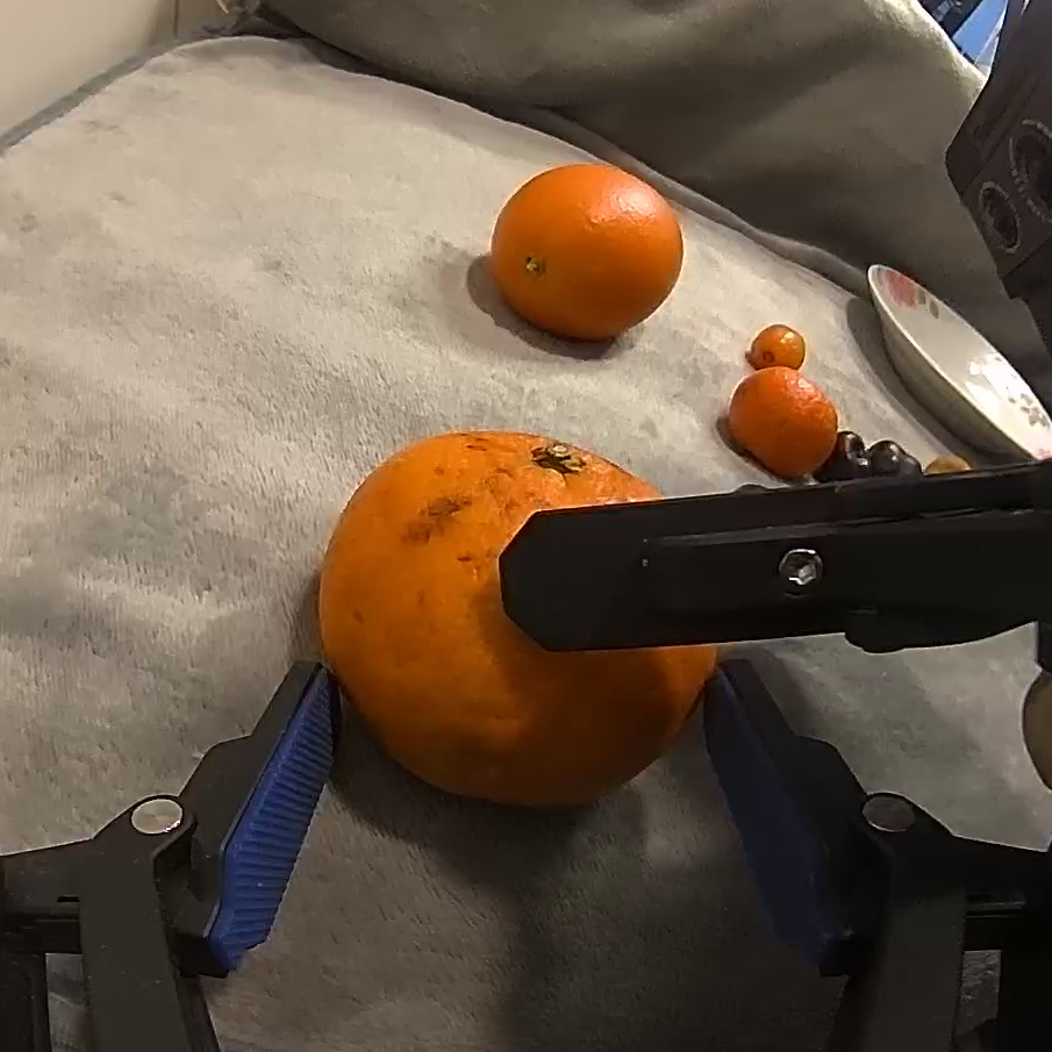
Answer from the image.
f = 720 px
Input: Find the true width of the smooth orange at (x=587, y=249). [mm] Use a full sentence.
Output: Edge to edge, the smooth orange at (x=587, y=249) spans 66 millimeters.
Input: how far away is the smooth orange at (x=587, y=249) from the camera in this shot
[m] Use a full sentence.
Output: The estimated depth of the smooth orange at (x=587, y=249) from the camera is 0.220 meters.
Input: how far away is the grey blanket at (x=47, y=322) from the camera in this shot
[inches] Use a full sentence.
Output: Along the camera's viewing axis, the grey blanket at (x=47, y=322) is 5.9 inches out.
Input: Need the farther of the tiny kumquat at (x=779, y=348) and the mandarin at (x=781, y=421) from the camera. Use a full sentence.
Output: Between the tiny kumquat at (x=779, y=348) and the mandarin at (x=781, y=421), the one lying at greater depth is the tiny kumquat.
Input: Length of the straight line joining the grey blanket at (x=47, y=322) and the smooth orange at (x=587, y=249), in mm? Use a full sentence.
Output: Taking depth into account, the grey blanket at (x=47, y=322) and the smooth orange at (x=587, y=249) are 163 millimeters apart.
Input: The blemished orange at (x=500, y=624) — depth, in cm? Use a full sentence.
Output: The camera sees the blemished orange at (x=500, y=624) at a depth of 9.9 centimeters.
